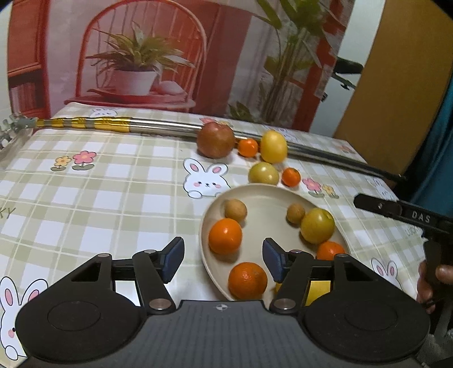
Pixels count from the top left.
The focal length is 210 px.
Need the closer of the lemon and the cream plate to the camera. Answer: The cream plate.
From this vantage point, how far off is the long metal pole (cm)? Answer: 35.4 centimeters.
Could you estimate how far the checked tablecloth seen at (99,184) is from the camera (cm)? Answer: 24.5 centimeters.
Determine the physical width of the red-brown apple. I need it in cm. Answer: 6.2 centimeters.
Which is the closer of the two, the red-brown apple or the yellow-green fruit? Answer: The yellow-green fruit.
